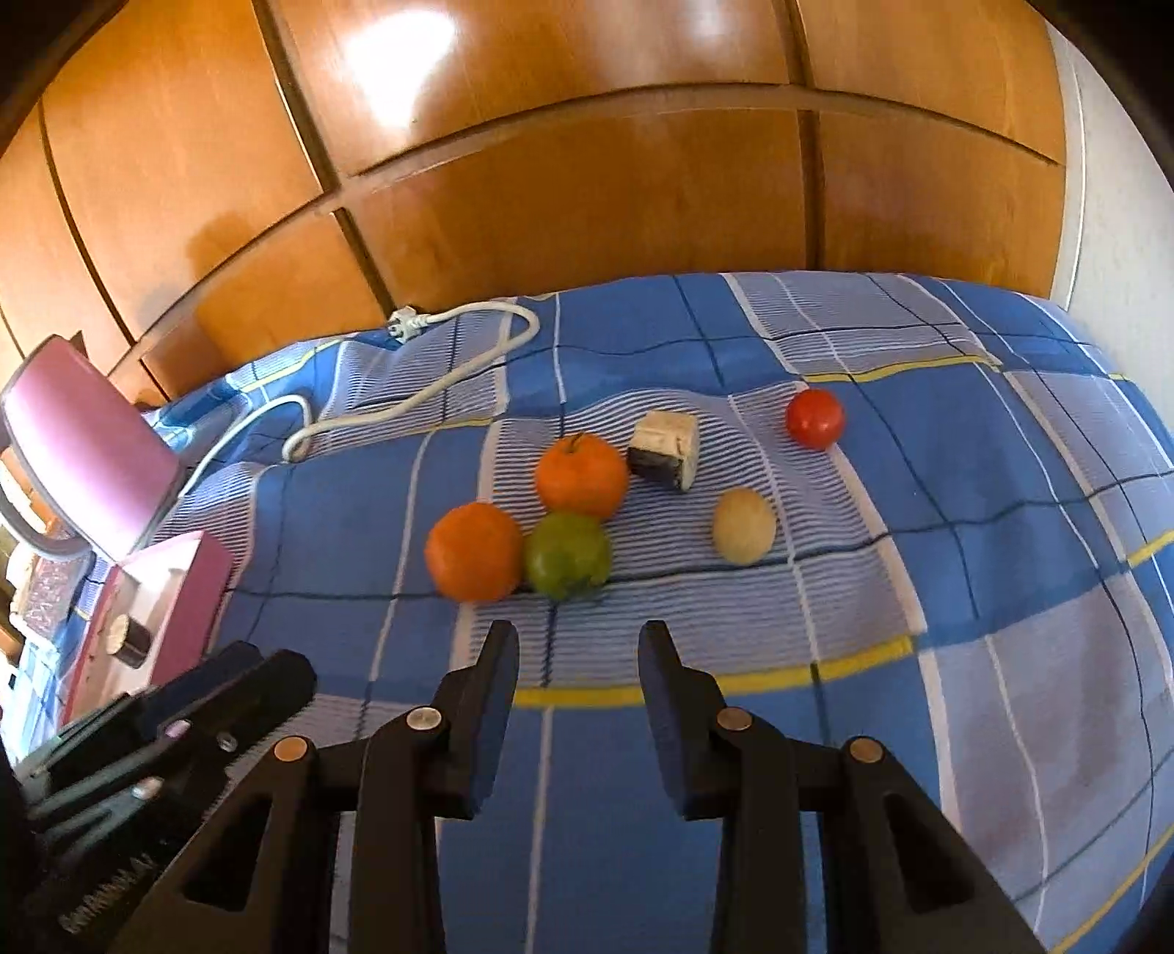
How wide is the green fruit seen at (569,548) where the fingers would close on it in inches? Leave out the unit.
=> 1.2
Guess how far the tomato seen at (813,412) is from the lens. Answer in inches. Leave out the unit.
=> 7.0
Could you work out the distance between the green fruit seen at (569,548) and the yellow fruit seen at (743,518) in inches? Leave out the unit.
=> 2.5
